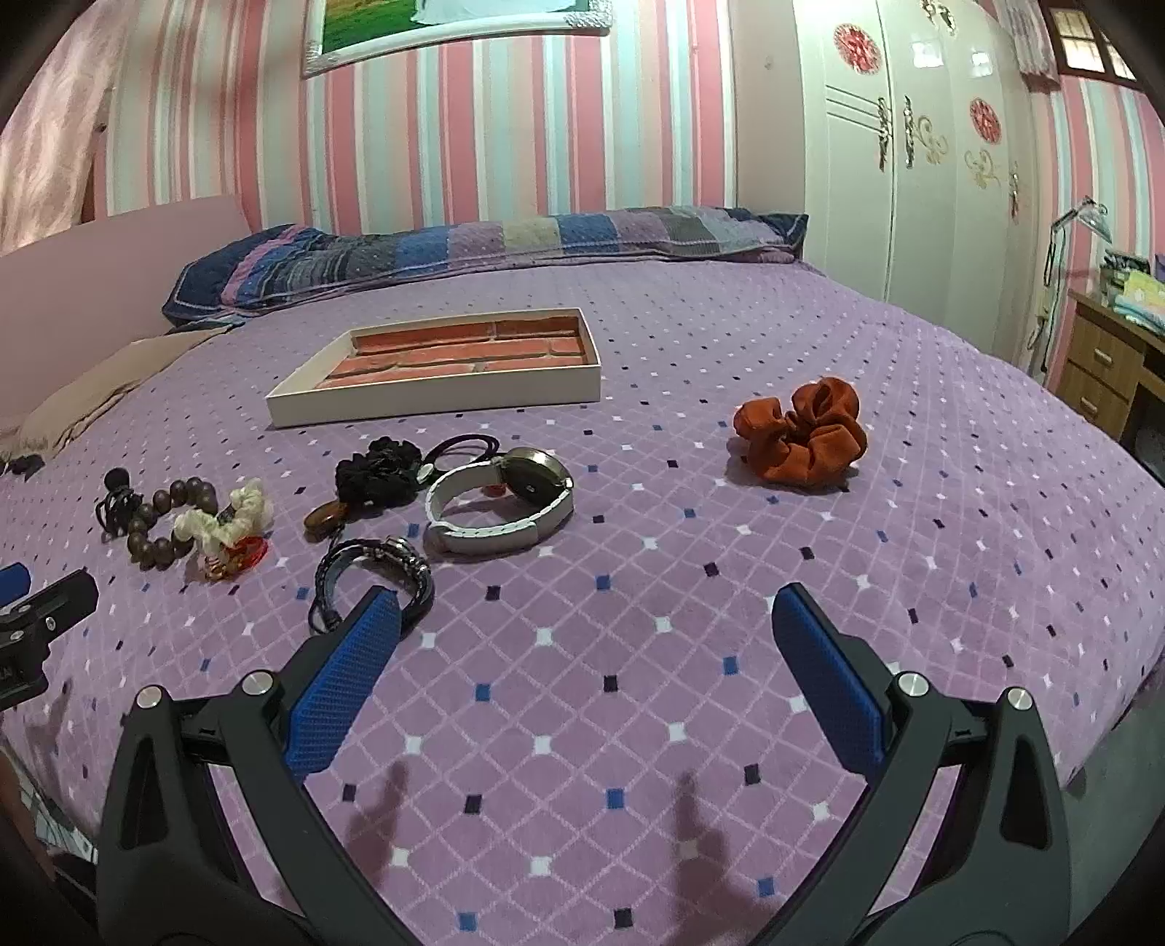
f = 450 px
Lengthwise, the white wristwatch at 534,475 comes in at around 79 millimeters.
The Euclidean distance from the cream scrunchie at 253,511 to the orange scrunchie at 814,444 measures 347 millimeters.
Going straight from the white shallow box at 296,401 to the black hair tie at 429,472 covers 206 millimeters.
